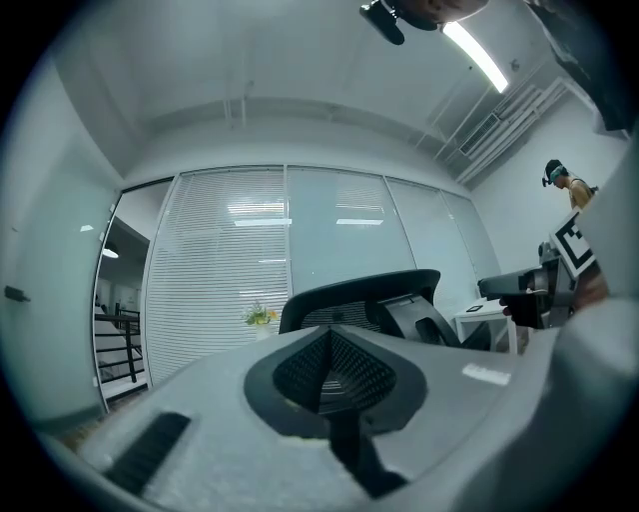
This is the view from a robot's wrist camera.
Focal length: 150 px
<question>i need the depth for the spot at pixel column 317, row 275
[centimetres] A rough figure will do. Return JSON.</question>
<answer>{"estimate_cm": 103}</answer>
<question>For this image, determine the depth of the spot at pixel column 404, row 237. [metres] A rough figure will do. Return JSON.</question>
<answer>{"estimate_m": 1.33}</answer>
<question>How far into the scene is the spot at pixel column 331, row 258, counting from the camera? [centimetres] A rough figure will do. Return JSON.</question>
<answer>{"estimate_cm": 110}</answer>
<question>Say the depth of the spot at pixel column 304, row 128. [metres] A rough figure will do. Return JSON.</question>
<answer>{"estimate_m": 1.62}</answer>
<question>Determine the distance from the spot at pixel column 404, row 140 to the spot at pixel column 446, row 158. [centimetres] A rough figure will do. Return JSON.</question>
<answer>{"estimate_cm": 109}</answer>
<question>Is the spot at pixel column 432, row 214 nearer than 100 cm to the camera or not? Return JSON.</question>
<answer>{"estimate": false}</answer>
